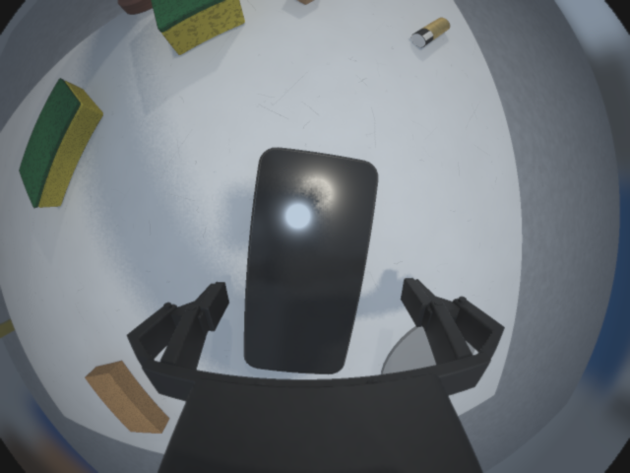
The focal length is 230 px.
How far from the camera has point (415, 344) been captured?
0.161m

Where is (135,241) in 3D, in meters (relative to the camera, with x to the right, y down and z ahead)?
(-0.134, 0.004, 0.137)

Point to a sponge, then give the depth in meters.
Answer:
(72, 149), 0.106 meters

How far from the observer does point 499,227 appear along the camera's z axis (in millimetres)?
159

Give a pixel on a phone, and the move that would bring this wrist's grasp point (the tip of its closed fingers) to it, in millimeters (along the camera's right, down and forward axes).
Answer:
[306,259], offset (-5, -18, 11)

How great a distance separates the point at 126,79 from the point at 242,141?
0.444ft

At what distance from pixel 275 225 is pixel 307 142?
56mm

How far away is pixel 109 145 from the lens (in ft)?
0.409

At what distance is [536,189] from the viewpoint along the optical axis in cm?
93.0

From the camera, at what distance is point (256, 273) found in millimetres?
139

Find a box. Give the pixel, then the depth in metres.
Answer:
[127,398], 0.128 metres

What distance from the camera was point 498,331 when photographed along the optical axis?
0.237 feet

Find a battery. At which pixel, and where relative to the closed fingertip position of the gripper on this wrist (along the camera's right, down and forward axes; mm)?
[430, 32], offset (93, -197, -10)

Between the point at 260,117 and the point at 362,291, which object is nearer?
the point at 260,117

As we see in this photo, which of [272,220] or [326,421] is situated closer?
[326,421]

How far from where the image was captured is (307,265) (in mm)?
141

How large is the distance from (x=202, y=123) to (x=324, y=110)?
83 millimetres

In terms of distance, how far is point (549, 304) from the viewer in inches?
42.13

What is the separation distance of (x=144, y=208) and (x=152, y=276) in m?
0.050

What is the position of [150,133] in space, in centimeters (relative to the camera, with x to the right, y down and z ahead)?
(-12.0, -7.5, 12.8)
